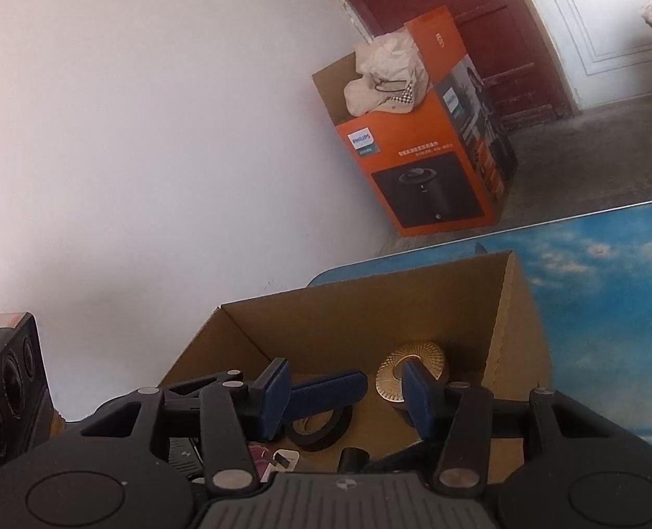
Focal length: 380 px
The camera depth at the tape roll at <321, 432> is 308 millimetres.
Relative to the camera, the disc at <390, 381> sits at a depth of 269 millimetres.
As the crow flies, the desk at <636, 336> to the tape roll at <321, 432> is 262 millimetres.
The depth of the desk at <636, 336> is 209 millimetres.
Judging by eye, the cardboard box at <350, 321> is 308 millimetres from the camera.
Of the surface at <372, 215> and the surface at <304, 374>, the one in front from the camera's view is the surface at <304, 374>.
